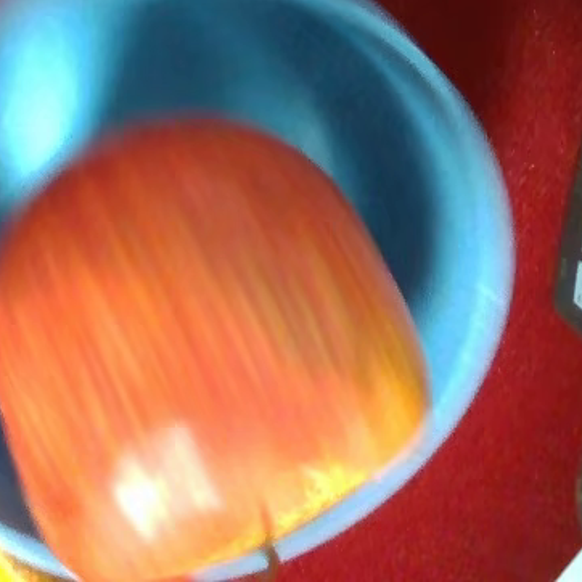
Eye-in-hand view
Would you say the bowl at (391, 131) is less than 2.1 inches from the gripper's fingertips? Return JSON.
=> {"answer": false}
